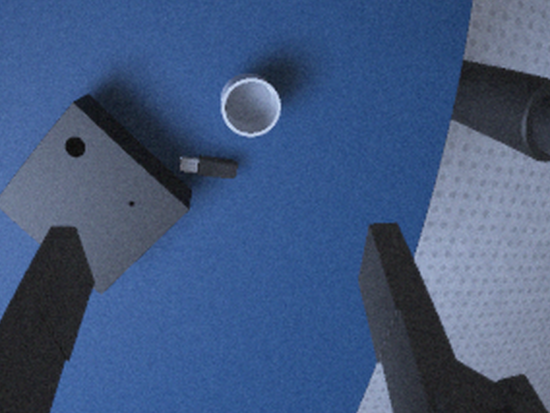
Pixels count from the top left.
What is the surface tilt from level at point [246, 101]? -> 0°
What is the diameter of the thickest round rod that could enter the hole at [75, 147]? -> 18 millimetres
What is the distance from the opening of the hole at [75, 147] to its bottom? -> 24 millimetres
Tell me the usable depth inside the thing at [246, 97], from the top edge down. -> 37 millimetres
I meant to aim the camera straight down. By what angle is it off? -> 25°
